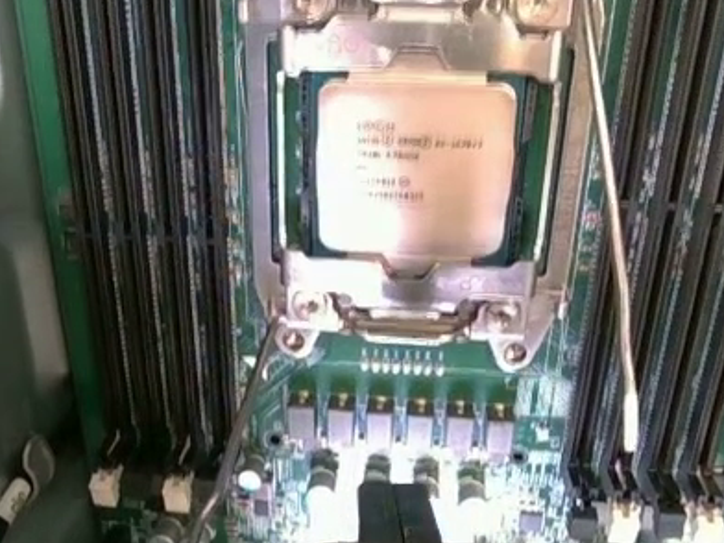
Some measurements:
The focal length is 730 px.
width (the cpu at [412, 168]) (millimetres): 43
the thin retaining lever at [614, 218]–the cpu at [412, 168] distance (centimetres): 4.6
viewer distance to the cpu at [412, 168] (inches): 6.3
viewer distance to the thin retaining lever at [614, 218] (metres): 0.161
